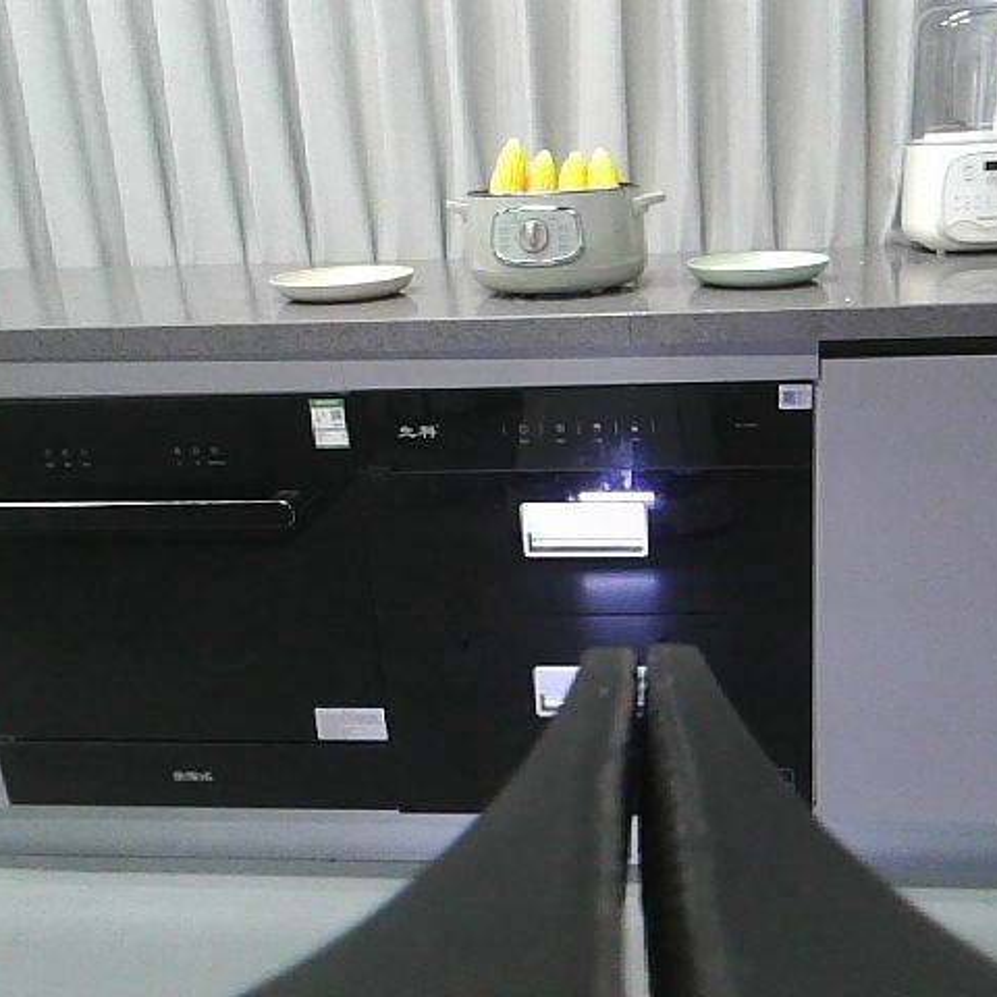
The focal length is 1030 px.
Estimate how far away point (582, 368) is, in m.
1.25
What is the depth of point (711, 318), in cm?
121.2
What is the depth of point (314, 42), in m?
1.76
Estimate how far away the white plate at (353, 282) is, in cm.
135.0
